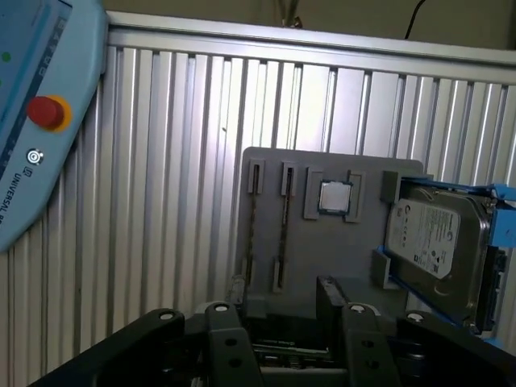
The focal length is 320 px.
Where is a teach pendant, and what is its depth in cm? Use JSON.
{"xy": [41, 122], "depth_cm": 30.8}
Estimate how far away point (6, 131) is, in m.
0.33
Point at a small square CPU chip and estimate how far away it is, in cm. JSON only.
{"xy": [334, 196], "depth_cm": 35.3}
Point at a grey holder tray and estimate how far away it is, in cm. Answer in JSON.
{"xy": [323, 249], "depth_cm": 37.1}
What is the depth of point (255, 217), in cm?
36.5
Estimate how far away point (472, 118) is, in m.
0.36
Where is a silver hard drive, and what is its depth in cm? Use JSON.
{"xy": [435, 241], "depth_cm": 27.3}
